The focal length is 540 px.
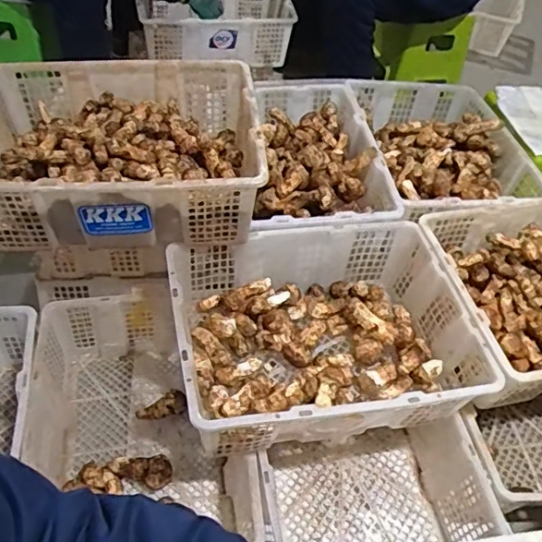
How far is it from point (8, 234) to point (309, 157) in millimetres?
616

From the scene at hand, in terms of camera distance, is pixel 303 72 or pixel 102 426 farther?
pixel 303 72

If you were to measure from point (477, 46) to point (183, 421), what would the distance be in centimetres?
214.7

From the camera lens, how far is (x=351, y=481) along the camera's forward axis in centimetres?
103.6

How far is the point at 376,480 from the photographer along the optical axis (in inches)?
41.16

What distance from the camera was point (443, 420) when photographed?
95.8 centimetres

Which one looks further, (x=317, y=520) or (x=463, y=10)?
(x=463, y=10)

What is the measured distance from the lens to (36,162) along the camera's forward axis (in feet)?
2.784

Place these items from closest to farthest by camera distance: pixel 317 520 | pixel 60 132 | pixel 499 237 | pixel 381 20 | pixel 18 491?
pixel 18 491
pixel 60 132
pixel 317 520
pixel 499 237
pixel 381 20

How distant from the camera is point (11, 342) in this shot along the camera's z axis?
1.084 metres

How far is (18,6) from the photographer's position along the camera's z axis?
66.51 inches

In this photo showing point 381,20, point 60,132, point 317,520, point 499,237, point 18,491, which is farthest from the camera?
point 381,20

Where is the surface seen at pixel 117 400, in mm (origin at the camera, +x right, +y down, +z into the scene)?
(-312, 263, 1088)

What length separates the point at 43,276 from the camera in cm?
107.8

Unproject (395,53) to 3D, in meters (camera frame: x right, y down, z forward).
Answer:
(0.452, -0.792, 1.957)

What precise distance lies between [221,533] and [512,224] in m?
0.915

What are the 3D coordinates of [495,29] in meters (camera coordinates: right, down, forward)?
(0.974, -1.052, 2.360)

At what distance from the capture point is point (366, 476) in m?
1.047

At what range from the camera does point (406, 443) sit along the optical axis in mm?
1111

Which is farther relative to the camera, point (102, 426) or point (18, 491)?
point (102, 426)

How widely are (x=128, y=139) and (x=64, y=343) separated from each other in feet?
1.494

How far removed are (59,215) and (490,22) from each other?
2.199m

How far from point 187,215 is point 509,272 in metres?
0.621
